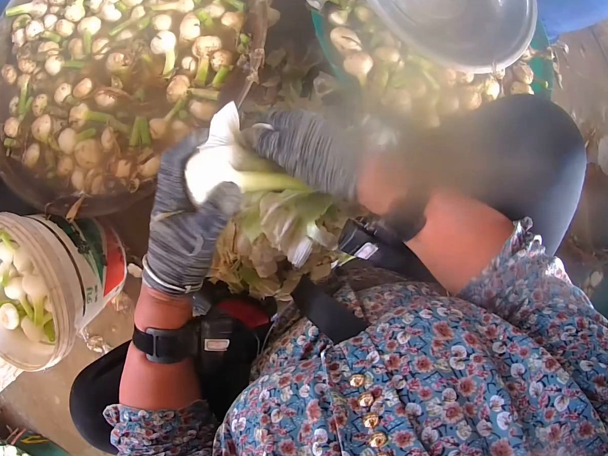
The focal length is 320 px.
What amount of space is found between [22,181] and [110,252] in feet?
0.797

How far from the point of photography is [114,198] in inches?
18.10

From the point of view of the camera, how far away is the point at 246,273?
60.6 cm

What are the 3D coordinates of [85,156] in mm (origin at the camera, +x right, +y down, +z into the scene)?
(-375, -126, 440)

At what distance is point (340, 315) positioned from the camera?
0.287m

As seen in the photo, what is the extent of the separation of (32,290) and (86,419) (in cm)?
30.8

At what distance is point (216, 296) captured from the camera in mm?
635

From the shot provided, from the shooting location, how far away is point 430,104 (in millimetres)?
475

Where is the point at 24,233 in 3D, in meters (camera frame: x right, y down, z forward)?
(-0.409, 0.011, 0.328)

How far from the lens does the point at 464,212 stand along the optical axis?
25.1cm

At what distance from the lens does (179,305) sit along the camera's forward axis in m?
0.260

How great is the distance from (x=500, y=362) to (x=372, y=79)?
44.2 centimetres

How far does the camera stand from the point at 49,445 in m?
0.767

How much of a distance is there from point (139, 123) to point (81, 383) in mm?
414

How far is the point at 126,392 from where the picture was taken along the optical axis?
255 millimetres

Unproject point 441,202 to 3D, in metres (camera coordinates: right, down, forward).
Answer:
(0.120, -0.021, 0.253)

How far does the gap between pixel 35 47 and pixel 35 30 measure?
40mm

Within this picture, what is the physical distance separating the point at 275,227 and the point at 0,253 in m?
0.563
